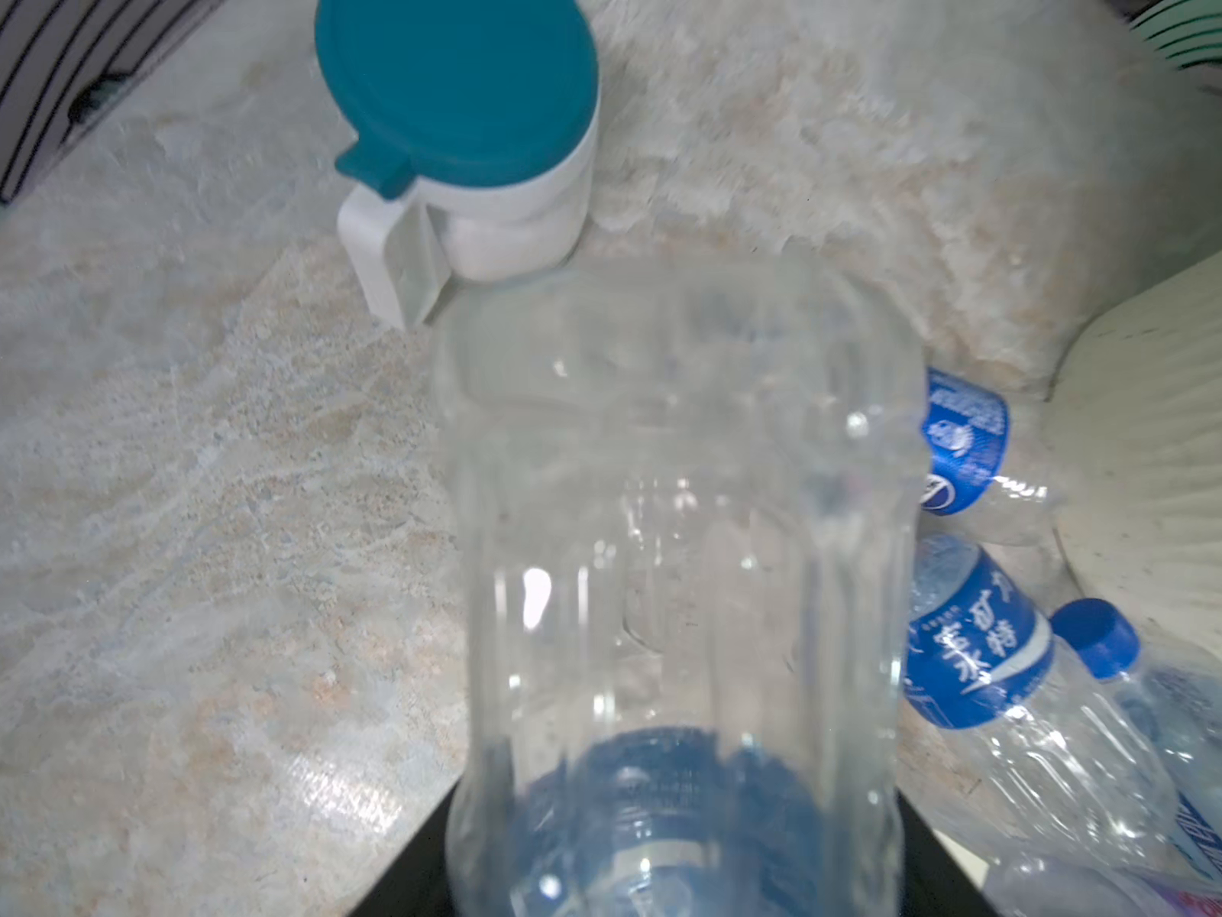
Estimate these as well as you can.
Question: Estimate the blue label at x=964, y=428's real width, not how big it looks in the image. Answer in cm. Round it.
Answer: About 3 centimeters.

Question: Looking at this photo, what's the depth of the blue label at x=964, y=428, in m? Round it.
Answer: Estimated at 0.21 meters.

